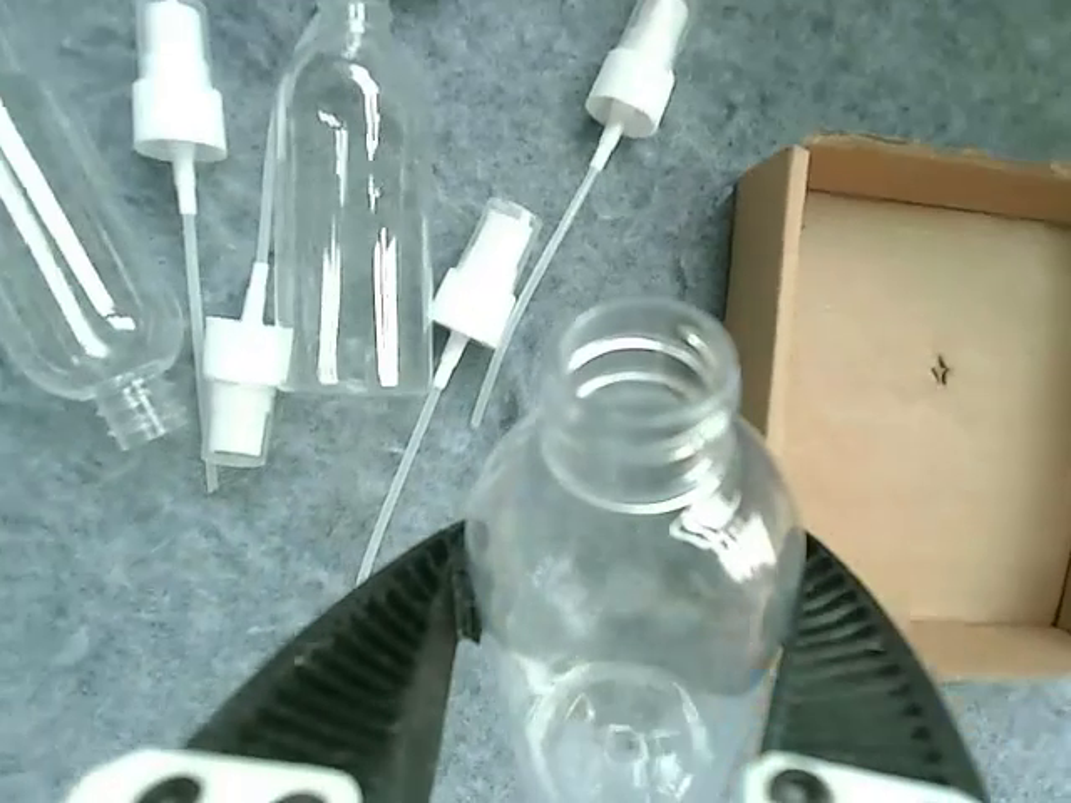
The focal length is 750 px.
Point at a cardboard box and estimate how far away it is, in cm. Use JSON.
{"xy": [897, 318], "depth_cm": 26.5}
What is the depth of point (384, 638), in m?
0.098
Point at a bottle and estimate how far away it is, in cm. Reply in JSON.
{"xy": [352, 171], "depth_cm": 23.1}
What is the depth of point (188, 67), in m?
0.203
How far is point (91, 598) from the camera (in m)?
0.223
